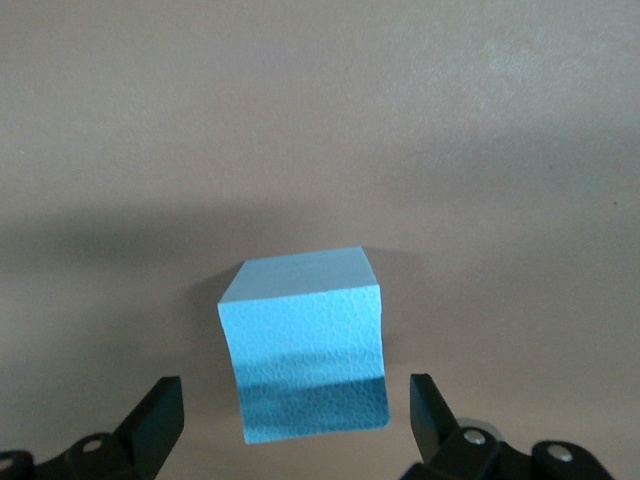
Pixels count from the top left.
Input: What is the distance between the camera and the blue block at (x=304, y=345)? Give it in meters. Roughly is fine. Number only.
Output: 0.14
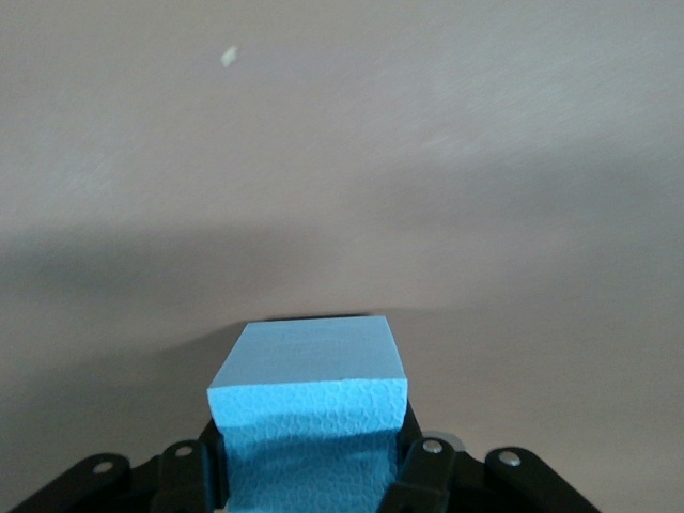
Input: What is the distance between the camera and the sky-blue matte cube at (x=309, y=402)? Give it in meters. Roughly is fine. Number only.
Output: 0.13
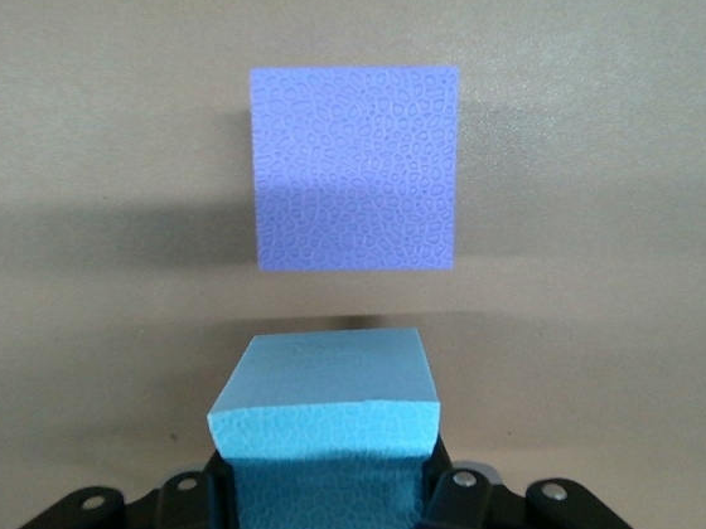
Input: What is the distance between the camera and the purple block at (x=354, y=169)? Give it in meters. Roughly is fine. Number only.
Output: 0.13
